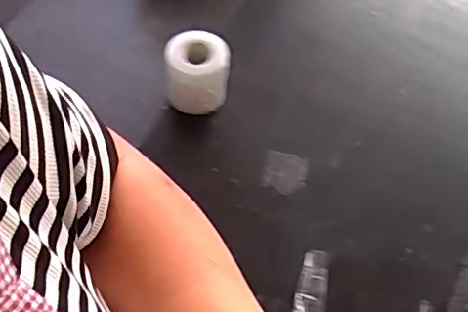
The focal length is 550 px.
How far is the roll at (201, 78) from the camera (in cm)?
61.2
